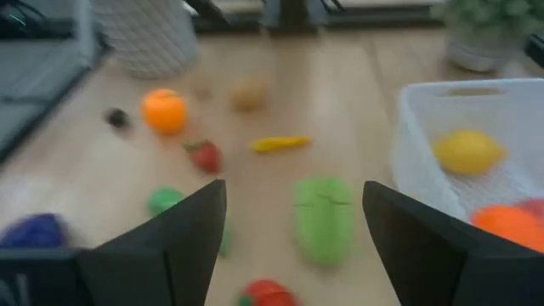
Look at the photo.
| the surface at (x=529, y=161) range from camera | 27.1cm. |
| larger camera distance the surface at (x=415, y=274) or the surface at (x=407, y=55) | The surface at (x=407, y=55). |
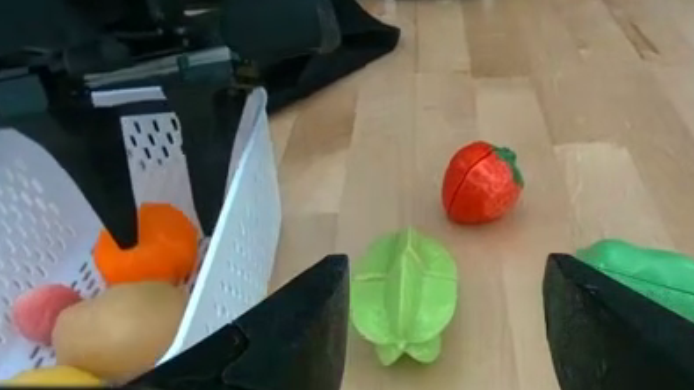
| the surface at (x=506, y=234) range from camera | 31.8cm. |
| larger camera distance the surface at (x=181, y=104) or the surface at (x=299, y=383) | The surface at (x=181, y=104). |
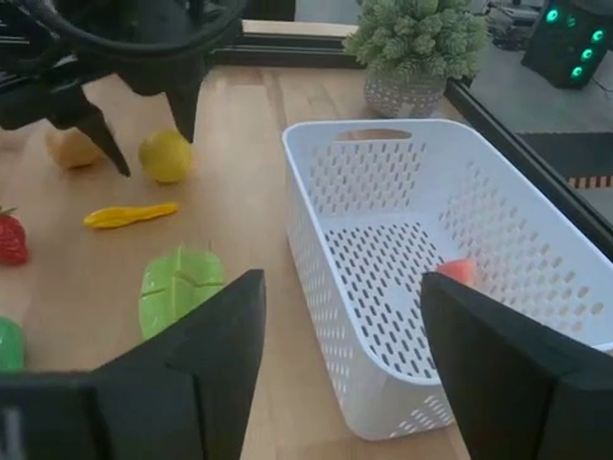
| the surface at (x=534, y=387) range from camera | 6.6cm. |
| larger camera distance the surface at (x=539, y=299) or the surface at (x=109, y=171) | The surface at (x=109, y=171). |
